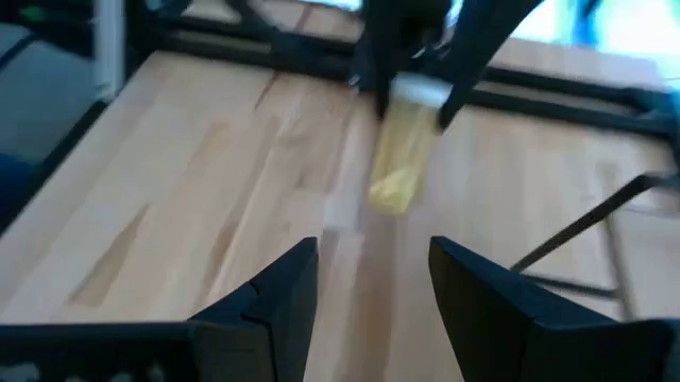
Relative to the camera, the yellow bottle near x=403, y=159 sits at a depth of 6.2 inches.
A straight line from the yellow bottle near x=403, y=159 to the point at x=544, y=247 would be 8.0 inches long.
The point at x=308, y=249 appears at a camera distance of 3.8 inches.
By my estimate, the point at x=544, y=247 is 11.4 inches from the camera.
The camera is separated from the point at x=483, y=188 by 15.7 inches.
In the real scene, the point at x=308, y=123 and the point at x=353, y=363 are separated by 11.0 inches, point to point.
